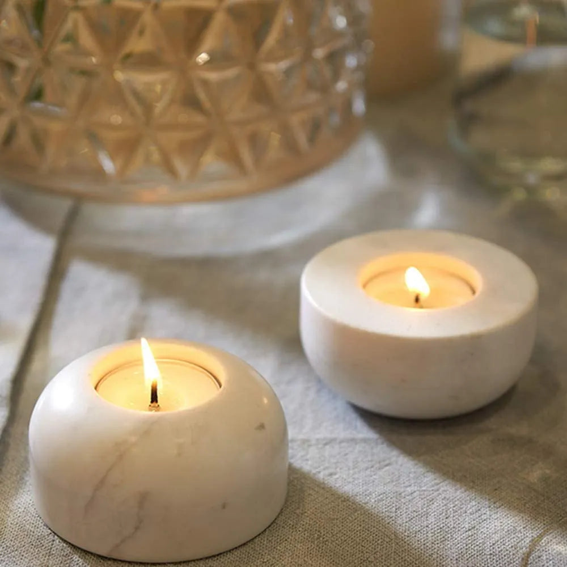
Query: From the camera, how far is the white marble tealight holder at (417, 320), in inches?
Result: 20.3
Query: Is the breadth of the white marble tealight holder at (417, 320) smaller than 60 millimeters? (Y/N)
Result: N
